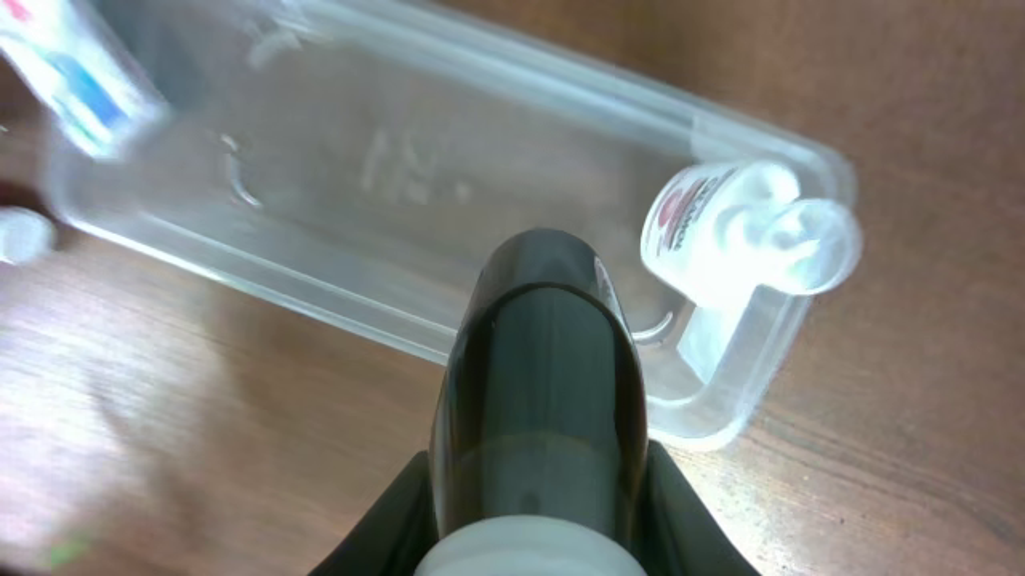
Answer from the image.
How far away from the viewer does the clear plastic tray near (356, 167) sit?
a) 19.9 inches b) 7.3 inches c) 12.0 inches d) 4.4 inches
c
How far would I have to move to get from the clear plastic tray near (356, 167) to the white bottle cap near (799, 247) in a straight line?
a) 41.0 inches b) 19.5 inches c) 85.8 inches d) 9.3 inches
d
